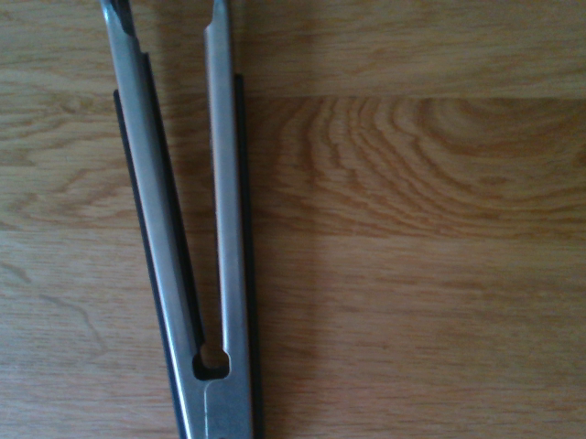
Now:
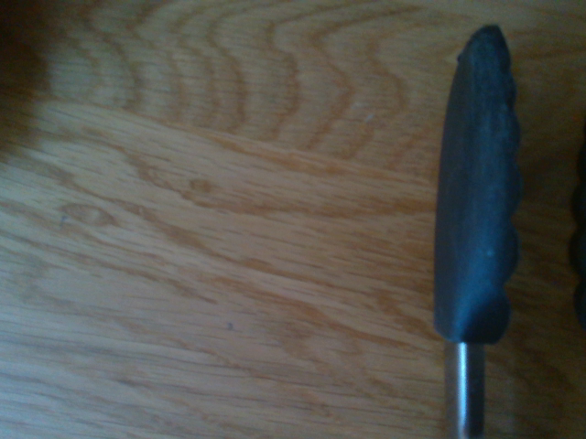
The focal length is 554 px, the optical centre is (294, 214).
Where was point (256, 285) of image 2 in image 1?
out of view
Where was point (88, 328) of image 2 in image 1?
out of view
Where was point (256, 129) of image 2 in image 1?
out of view
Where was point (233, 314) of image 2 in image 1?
out of view
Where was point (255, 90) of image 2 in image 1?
out of view
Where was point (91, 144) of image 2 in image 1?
out of view
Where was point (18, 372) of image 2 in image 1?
out of view
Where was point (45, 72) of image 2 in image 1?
out of view
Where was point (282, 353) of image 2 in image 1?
out of view
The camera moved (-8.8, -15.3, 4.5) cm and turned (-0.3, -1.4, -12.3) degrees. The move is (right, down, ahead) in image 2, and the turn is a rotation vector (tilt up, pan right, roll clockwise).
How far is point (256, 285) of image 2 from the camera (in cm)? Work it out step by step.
Same point in image 1: out of view, so can't triangulate
Depth by eye ≈ 15.5 cm
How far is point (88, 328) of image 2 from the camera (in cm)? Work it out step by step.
Same point in image 1: out of view, so can't triangulate
Depth by eye ≈ 15.8 cm
